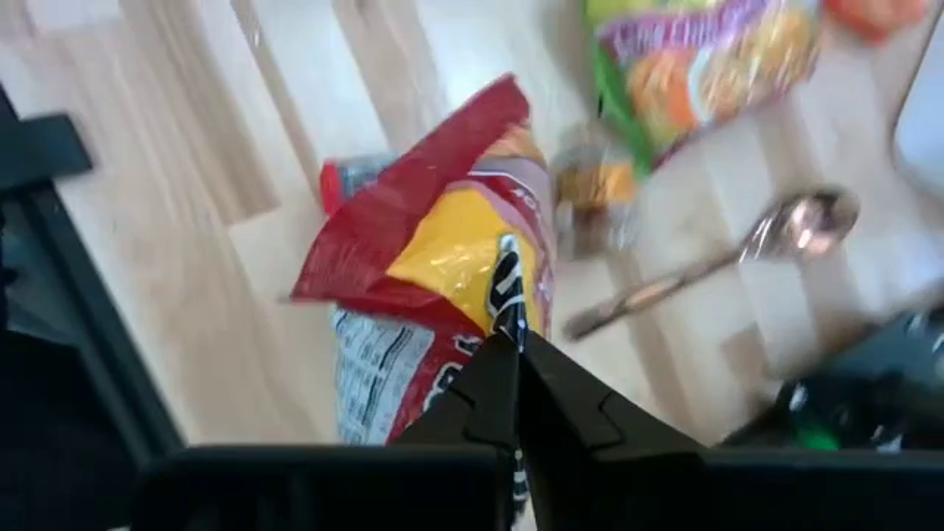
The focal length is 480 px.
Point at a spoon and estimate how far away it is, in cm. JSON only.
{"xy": [801, 229], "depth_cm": 29.7}
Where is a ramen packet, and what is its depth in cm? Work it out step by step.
Pixel: (696, 58)
Endpoints: (599, 87), (789, 87)
Apparent size = 789 - 599 = 190 px
Actual size ≈ 10.5 cm
Depth = focal length * actual size / apparent size = 480 * 10.5 / 190 = 26.5 cm
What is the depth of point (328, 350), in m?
0.236
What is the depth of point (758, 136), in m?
0.301
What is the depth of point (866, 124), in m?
0.325
